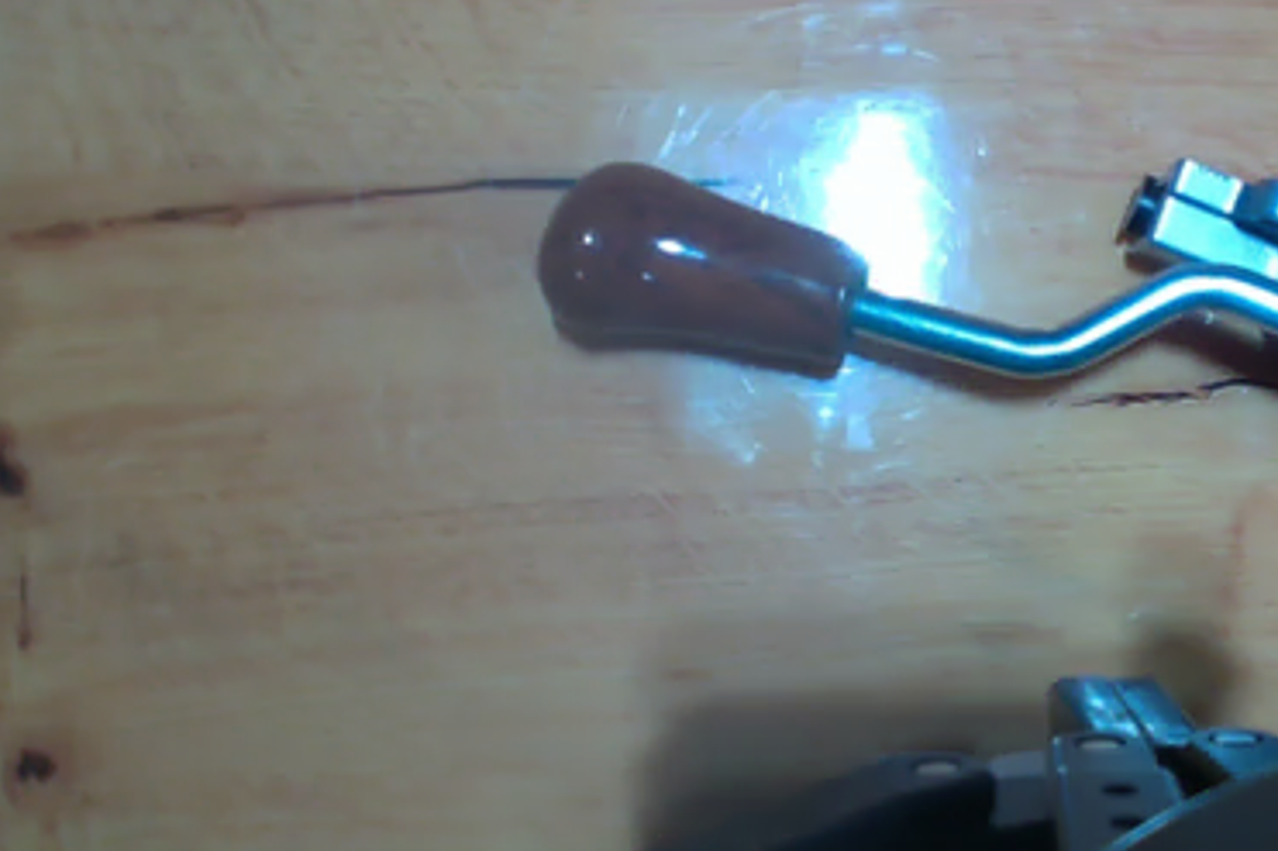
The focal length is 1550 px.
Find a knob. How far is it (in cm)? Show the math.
Location: (673, 267)
Edges: (544, 235), (844, 315)
Span in the image = √((844 - 544)² + (315 - 235)²) = 310 px
Actual span ≈ 7.2 cm
Depth = focal length · actual span / span in the image = 1550 · 7.2 / 310 = 36.0 cm
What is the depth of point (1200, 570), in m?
0.406
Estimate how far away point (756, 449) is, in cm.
40.2
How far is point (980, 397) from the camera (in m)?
0.405
